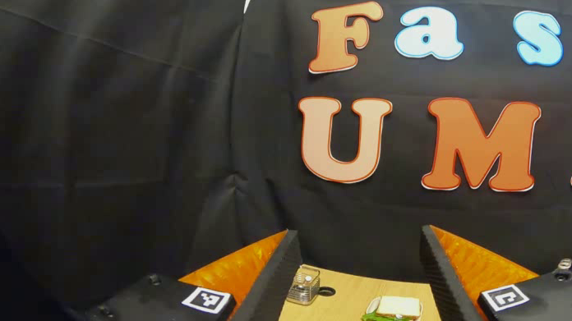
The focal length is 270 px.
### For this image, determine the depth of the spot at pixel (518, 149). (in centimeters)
~51.7 cm.

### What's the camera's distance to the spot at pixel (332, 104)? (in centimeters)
~79.0 cm.

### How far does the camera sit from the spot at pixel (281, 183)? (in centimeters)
~92.6 cm.

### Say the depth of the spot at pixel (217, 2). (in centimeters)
~77.8 cm.

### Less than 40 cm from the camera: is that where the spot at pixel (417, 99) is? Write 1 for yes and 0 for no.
0

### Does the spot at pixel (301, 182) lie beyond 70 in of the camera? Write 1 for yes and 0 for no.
0

